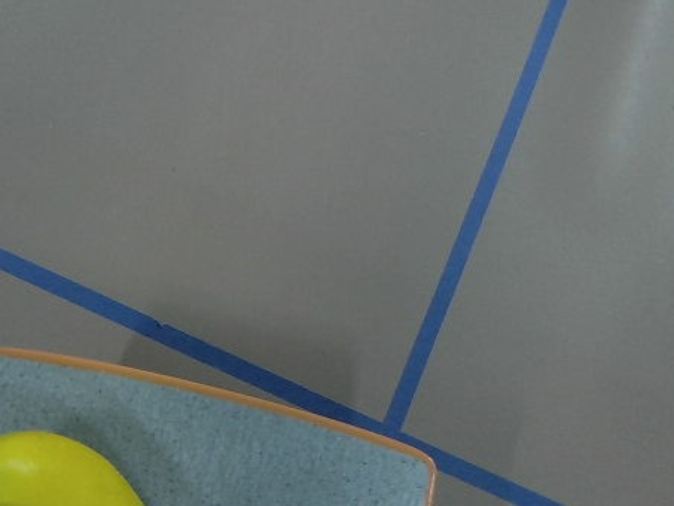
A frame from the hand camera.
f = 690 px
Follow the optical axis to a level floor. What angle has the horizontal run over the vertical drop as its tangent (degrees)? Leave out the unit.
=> 12
